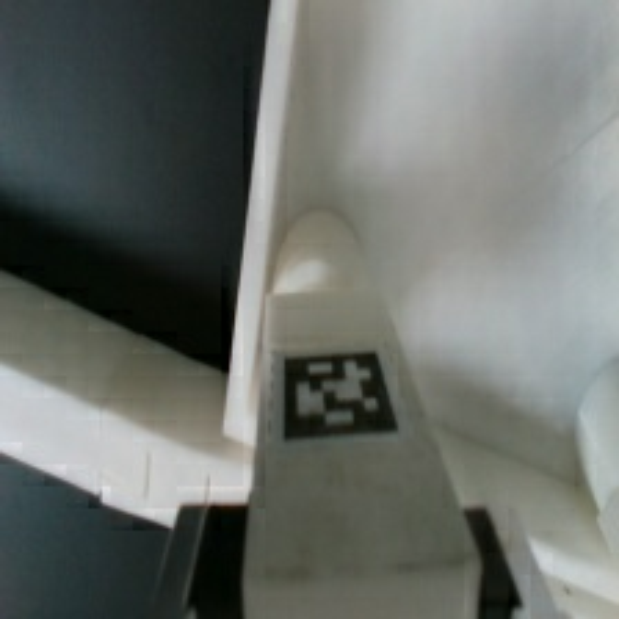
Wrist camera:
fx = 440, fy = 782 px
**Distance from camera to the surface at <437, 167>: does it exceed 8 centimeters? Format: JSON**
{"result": true}

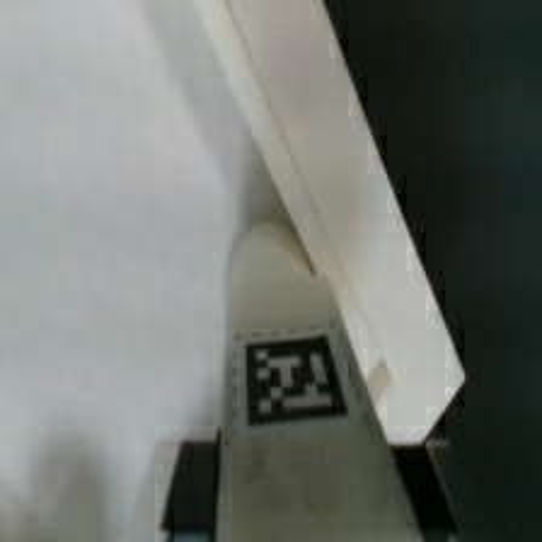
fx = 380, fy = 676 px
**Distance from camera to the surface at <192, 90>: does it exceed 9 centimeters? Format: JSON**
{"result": true}

